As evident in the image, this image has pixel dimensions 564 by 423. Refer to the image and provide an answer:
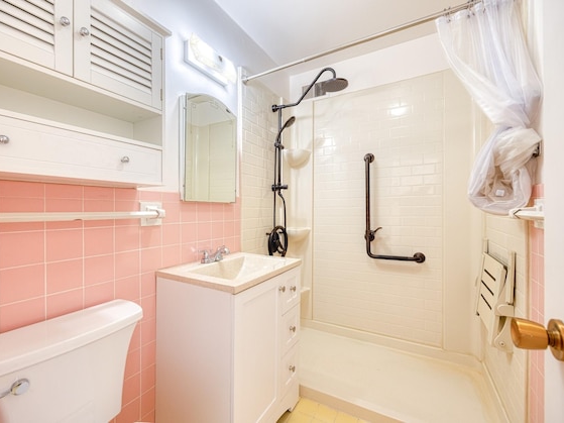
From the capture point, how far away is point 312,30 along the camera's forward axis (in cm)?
194

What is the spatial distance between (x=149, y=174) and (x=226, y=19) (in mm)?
1447

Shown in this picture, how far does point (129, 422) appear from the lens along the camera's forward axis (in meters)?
1.12

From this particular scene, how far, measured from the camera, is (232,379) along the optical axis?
101 centimetres

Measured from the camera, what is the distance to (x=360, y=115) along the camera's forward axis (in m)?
2.26

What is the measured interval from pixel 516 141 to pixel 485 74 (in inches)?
15.5

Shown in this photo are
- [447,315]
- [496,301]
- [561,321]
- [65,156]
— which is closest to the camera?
[561,321]

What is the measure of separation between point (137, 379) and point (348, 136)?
234cm

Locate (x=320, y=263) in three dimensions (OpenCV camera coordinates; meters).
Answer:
(0.37, 0.53, 2.43)

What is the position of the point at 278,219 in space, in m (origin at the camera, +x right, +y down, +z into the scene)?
(-0.04, 0.08, 2.41)

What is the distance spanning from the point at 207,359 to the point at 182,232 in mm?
683

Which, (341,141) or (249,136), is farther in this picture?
(341,141)

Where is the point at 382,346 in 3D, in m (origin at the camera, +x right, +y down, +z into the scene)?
(0.88, 1.19, 2.16)

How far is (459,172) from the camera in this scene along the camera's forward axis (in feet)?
6.33

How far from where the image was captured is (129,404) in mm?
1128

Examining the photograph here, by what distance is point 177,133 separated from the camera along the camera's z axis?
53.4 inches

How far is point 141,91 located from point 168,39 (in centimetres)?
56

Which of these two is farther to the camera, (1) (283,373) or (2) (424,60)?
(2) (424,60)

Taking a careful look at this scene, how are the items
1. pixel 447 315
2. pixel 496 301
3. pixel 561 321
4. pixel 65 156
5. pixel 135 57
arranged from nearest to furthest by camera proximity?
pixel 561 321, pixel 65 156, pixel 135 57, pixel 496 301, pixel 447 315

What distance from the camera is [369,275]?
2.24 m

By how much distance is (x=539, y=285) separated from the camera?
1.00 meters

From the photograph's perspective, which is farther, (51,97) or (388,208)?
(388,208)

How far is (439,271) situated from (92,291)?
7.61ft
